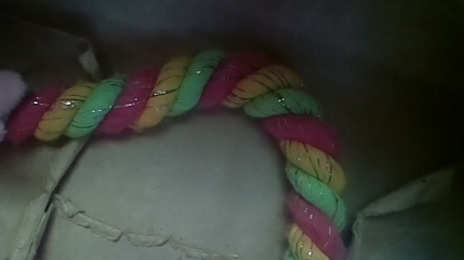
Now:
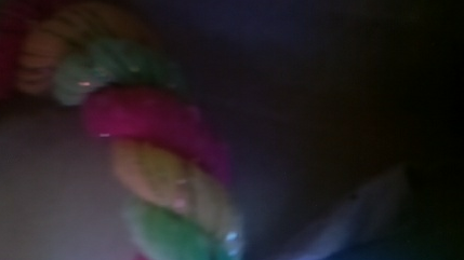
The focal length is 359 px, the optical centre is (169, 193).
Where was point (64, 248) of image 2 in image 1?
[236, 195]
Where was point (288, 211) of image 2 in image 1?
[361, 182]
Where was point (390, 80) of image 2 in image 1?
[424, 115]
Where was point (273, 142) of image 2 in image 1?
[357, 144]
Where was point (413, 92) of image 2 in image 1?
[435, 122]
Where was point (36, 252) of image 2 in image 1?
[220, 196]
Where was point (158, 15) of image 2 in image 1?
[303, 68]
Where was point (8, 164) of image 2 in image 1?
[202, 145]
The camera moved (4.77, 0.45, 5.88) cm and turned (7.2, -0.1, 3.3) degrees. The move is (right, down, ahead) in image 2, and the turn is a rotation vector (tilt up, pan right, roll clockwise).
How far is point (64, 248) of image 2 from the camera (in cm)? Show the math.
In image 1: (236, 195)
Lens distortion: small
With the camera's turn undone = (236, 195) rotated by (-7.2, 0.1, -3.3) degrees = (238, 236)
Disparity in x = 238 − 64 = 174 px
Pixels from centre = 238 − 169 = 69 px
Depth = (focal length × move right − pixels from centre × move ahead) / disparity = (359 × 4.77 − 69 × 5.88) / 174 = (1712.43 − 405.72) / 174 = 1306.71 / 174 = 7.5 cm
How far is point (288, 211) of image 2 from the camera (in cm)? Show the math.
In image 1: (361, 182)
Lens distortion: small
With the camera's turn undone = (361, 182) rotated by (-7.2, 0.1, -3.3) degrees = (363, 216)
Disparity in x = 363 − 288 = 75 px
Pixels from centre = 363 − 169 = 194 px
Depth = (focal length × move right − pixels from centre × move ahead) / disparity = (359 × 4.77 − 194 × 5.88) / 75 = (1712.43 − 1140.72) / 75 = 571.71 / 75 = 7.6 cm
